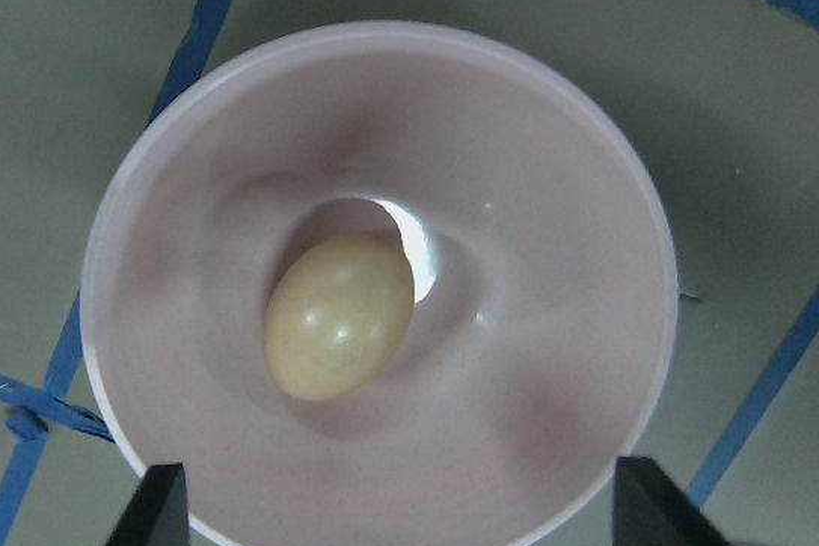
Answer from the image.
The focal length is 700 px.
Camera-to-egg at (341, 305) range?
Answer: 20.7 centimetres
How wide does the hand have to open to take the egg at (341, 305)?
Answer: 4.4 centimetres
